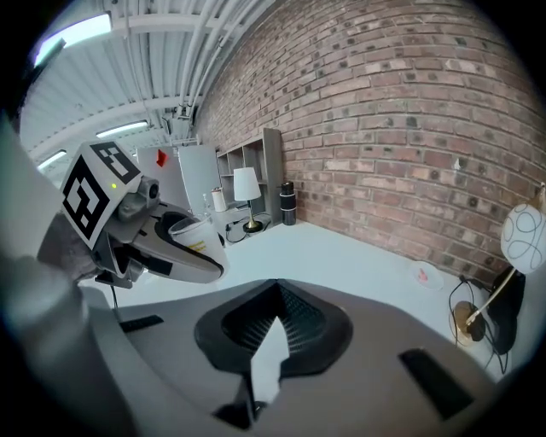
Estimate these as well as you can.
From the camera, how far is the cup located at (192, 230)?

122mm

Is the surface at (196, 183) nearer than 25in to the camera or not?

no

